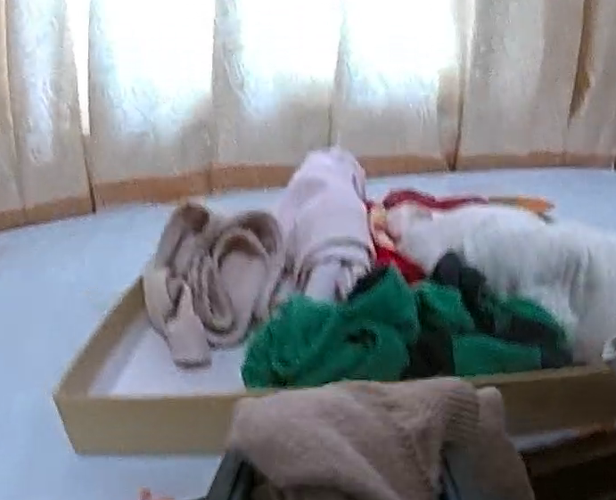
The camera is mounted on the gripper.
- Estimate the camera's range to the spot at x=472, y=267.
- 257 mm.
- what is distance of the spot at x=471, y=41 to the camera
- 707 mm.
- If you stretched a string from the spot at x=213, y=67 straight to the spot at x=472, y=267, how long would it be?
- 508 mm.
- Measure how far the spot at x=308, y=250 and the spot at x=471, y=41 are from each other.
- 569 mm.
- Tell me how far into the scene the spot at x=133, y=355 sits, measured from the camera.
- 293 mm.
